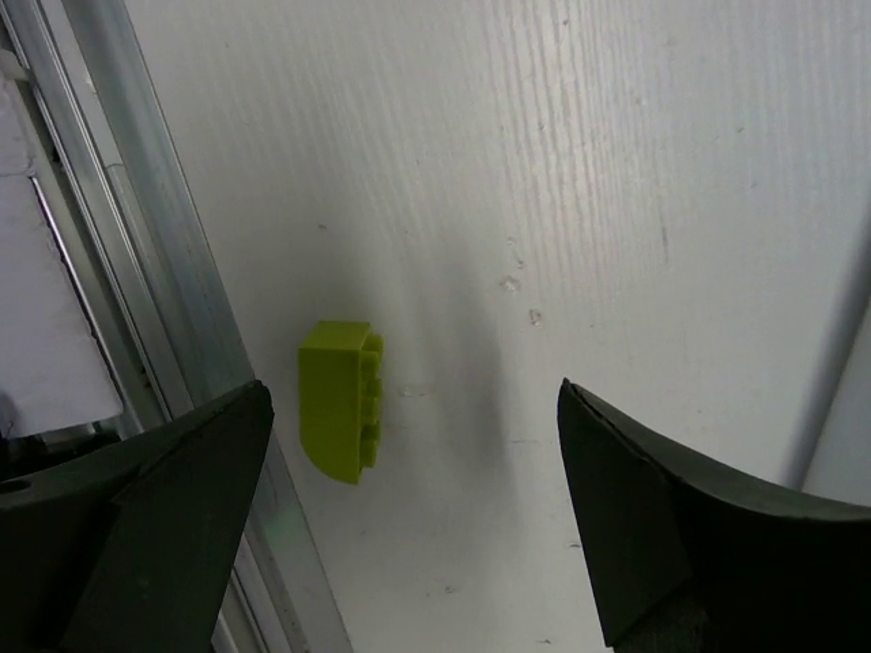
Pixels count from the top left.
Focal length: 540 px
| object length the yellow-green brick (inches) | 2 |
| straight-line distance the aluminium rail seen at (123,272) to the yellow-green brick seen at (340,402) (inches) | 4 |
